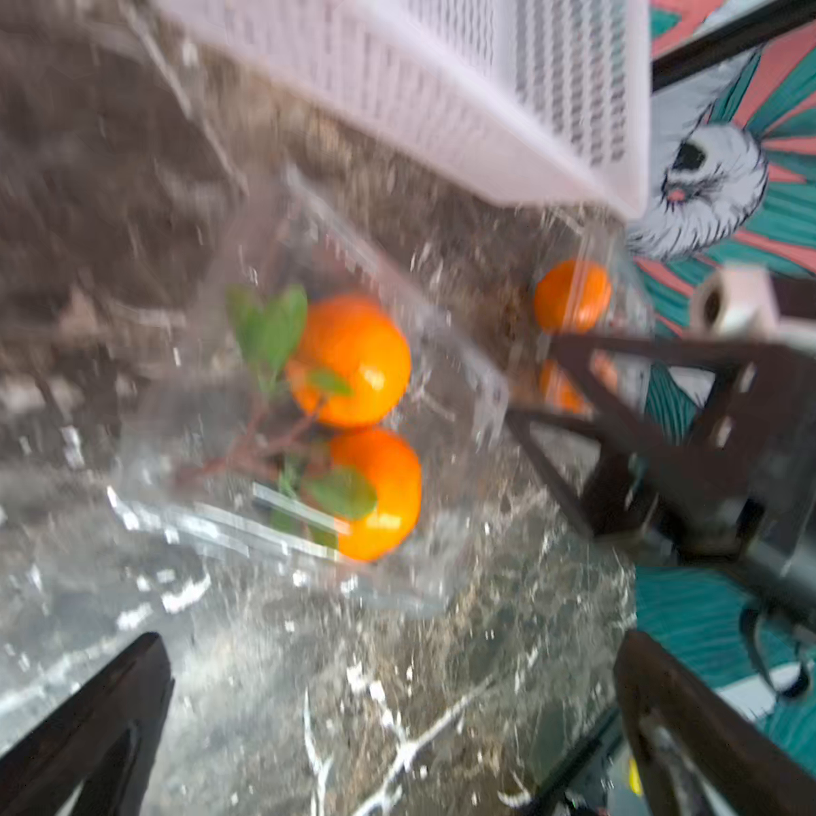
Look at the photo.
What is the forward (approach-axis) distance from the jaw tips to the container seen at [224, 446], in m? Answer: 0.118
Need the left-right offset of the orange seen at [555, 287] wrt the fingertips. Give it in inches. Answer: 5.6 right
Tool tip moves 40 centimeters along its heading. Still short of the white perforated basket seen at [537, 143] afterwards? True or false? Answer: False
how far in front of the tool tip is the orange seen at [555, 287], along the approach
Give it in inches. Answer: 12.6
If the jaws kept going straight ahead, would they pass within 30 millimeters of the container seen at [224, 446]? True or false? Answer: False
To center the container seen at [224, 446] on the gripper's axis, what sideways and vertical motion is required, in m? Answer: 0.076 left / 0.028 down
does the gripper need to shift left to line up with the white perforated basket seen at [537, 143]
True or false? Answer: False
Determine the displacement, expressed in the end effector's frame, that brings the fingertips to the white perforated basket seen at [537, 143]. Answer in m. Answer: 0.079 right / 0.091 up / 0.208 forward
